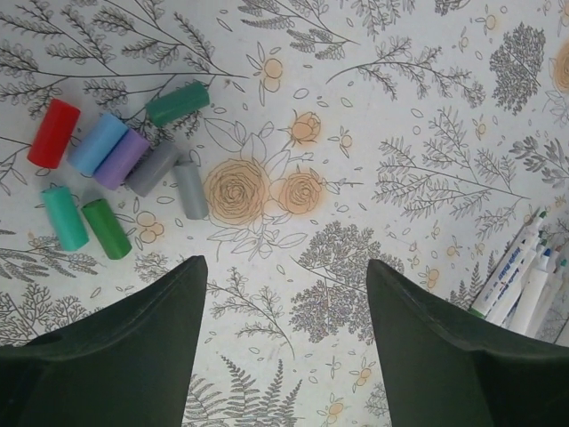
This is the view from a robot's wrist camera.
### Give the pixel coordinates of a teal cap.
column 63, row 218

### Range to the purple cap? (Unit: millimetres)
186 mm

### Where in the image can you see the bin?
No bin in view, so I can't say.

### Judging from the image, how far is the light blue cap at column 97, row 143 from the surface at column 95, row 337? (Unit: millimetres)
130 mm

